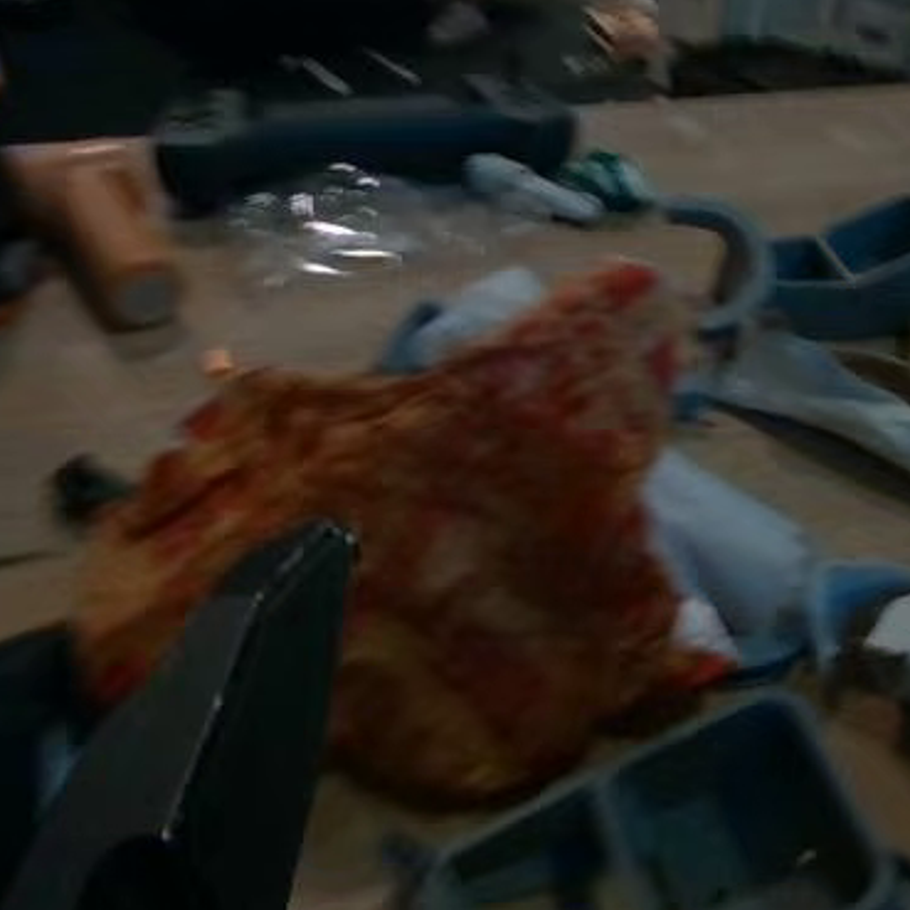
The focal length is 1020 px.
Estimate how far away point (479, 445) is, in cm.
21.4
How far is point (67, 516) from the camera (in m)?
0.29
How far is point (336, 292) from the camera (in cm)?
40.0
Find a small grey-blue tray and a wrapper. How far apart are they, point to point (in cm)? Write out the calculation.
Small grey-blue tray: at (664, 859), depth ~ 19.8 cm
Wrapper: at (440, 514), depth ~ 21.5 cm
Difference across the image ~ 8.0 cm
Depth difference = 21.5 - 19.8 = 1.7 cm
Total distance = sqrt(difference across the image**2 + depth difference**2) = sqrt(8.0**2 + 1.7**2) = 8.2 cm
